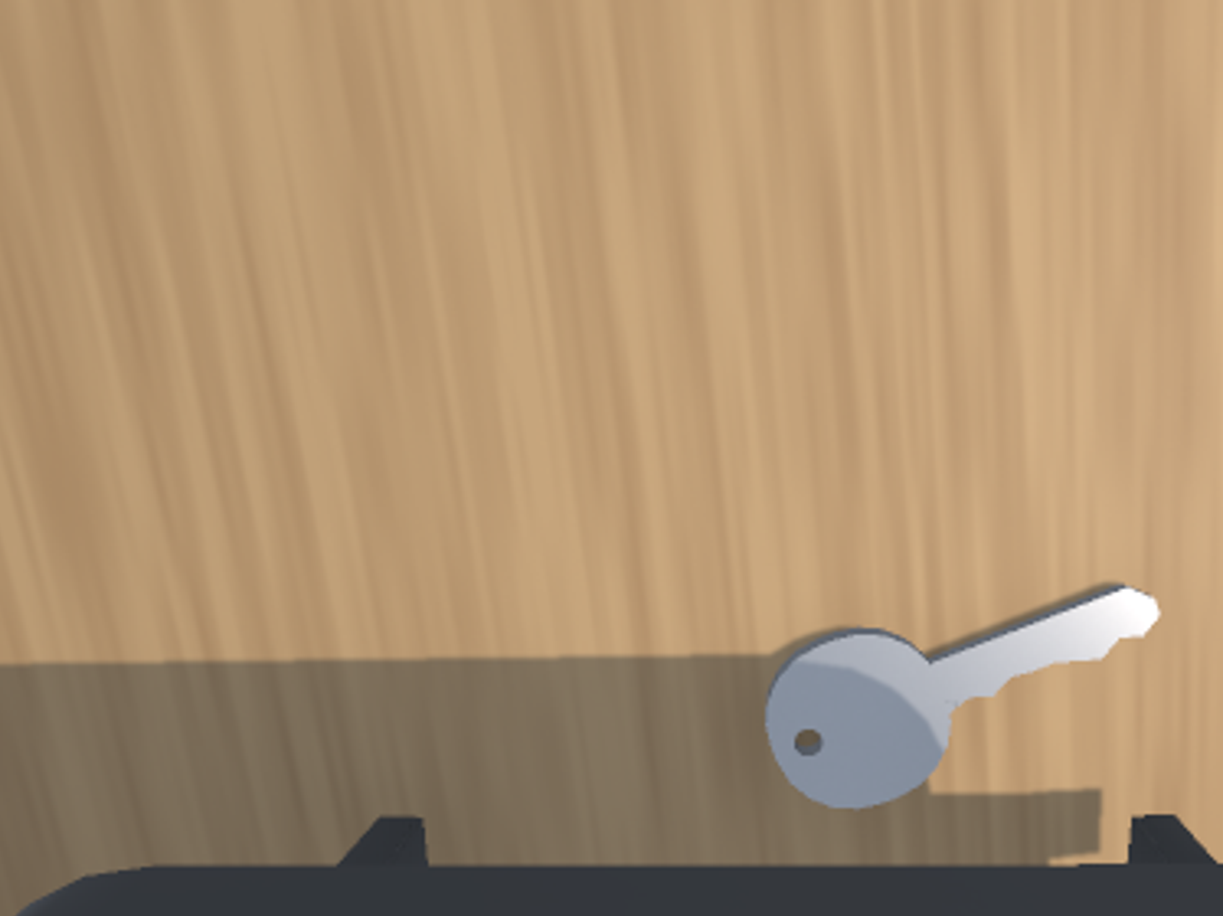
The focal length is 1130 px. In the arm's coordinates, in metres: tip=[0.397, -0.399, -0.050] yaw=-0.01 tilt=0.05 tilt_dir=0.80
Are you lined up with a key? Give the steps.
Key: at (913, 695)
Where the gripper would land: (776, 824)
Offset right in the image: about 0.019 m
Offset up in the image: about 0.021 m
Image right, in the arm's axes = (cos(yaw), sin(yaw)) = (cos(-0.01), sin(-0.01)) = (1.000, -0.010)
Image up, in the arm's axes = (-sin(yaw), cos(yaw)) = (0.010, 1.000)
Move = offset right * image right + offset up * image up = 0.019 * (1.000, -0.010) + 0.021 * (0.010, 1.000) = (0.019, 0.021) m
Goal = tip + move = (0.397, -0.399) + (0.019, 0.021) = (0.416, -0.378) m
Distance to move = sqrt(0.019^2 + 0.021^2) = 0.028 m
Lined up (within 0.02 m)? 0.028 >= 0.02, so no
